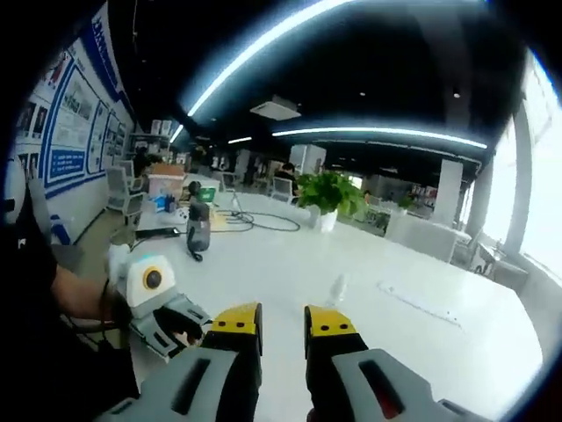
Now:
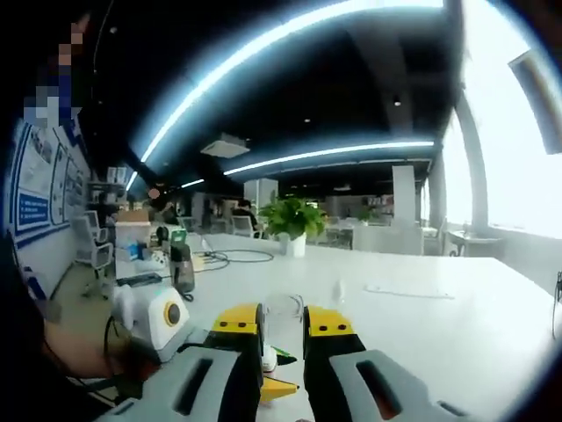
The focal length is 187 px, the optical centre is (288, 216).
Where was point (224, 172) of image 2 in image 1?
[272, 133]
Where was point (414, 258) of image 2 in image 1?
[438, 264]
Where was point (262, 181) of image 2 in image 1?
[311, 147]
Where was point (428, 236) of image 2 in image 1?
[461, 242]
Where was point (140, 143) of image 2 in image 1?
[188, 99]
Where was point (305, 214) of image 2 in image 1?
[340, 191]
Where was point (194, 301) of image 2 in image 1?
[203, 261]
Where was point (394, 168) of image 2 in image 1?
[444, 161]
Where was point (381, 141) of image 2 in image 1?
[435, 130]
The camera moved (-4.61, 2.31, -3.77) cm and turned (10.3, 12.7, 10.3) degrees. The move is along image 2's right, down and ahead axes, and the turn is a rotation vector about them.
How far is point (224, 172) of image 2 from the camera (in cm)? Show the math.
In image 1: (272, 133)
Lens distortion: too large to triangulate
Depth by eye ~ 509.6 cm
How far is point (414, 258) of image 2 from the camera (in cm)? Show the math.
In image 1: (438, 264)
Lens distortion: too large to triangulate
Depth by eye ~ 88.1 cm
